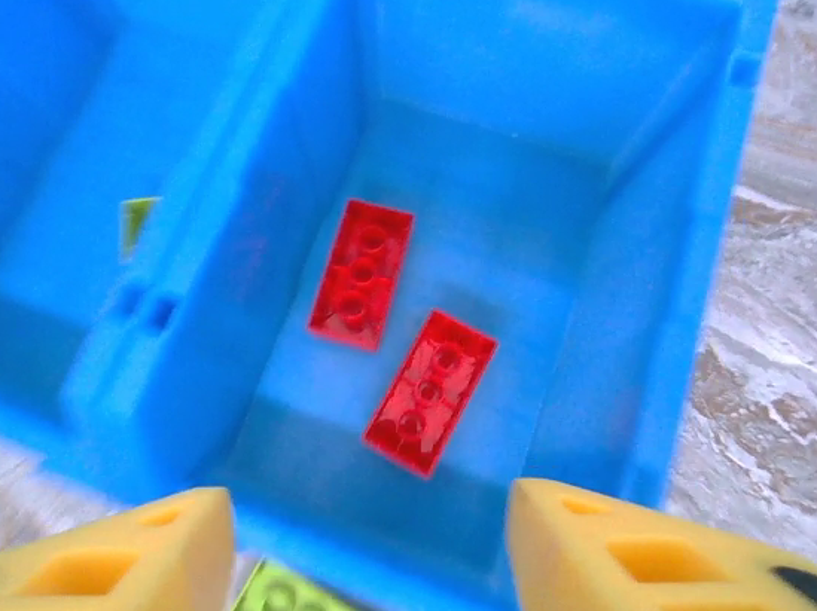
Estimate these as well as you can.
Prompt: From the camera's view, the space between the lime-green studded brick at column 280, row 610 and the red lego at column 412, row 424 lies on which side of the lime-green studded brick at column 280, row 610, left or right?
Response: right

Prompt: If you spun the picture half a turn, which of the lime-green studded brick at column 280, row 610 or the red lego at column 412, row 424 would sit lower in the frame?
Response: the red lego

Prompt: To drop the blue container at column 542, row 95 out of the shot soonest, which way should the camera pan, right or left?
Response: left

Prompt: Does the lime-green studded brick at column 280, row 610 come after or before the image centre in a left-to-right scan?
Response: before

